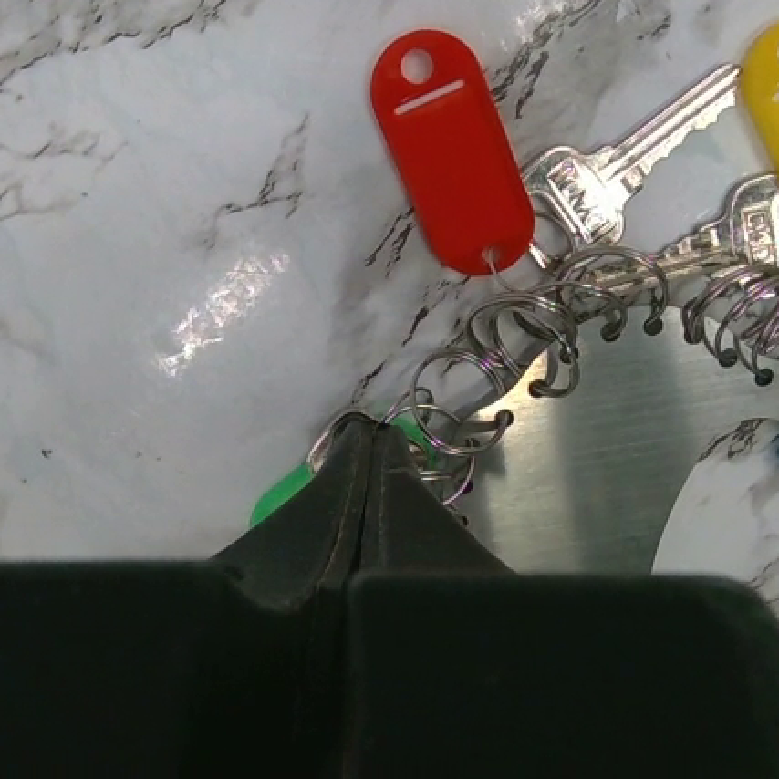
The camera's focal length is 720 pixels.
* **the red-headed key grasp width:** 2.2cm.
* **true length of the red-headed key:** 4.8cm.
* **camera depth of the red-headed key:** 13.8cm.
